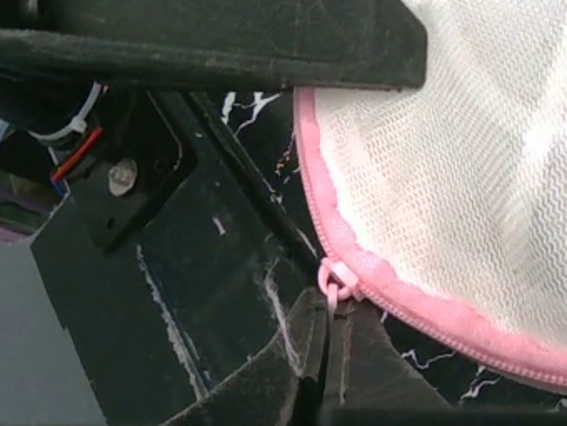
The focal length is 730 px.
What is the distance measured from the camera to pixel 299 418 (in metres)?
0.08

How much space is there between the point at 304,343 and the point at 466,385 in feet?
0.47

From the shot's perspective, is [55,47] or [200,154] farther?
[200,154]

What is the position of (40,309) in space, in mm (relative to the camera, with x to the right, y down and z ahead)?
(-125, 51, 395)

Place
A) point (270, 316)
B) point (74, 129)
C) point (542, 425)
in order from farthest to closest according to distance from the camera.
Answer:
point (74, 129)
point (270, 316)
point (542, 425)

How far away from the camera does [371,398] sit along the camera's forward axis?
8.5cm

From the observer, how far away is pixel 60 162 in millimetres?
410

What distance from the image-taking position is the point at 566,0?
0.387 ft

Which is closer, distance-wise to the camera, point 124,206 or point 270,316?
point 270,316

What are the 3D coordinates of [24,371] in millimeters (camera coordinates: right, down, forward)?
(-132, 82, 389)

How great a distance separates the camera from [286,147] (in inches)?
12.52

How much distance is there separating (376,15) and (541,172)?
0.05 meters

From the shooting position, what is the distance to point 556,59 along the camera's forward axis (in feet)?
0.38

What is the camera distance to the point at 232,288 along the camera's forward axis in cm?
31.7

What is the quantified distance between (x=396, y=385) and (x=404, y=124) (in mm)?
62

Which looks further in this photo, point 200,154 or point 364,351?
point 200,154

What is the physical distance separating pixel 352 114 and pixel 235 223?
18.7cm

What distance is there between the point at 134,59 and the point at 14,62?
0.067 ft

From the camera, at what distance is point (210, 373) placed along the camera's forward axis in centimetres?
31.0

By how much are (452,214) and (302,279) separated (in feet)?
0.56

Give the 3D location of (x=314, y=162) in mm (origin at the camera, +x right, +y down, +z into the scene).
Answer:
(7, -10, 144)

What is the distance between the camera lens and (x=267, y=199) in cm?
31.7

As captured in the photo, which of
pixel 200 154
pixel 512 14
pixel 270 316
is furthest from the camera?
pixel 200 154
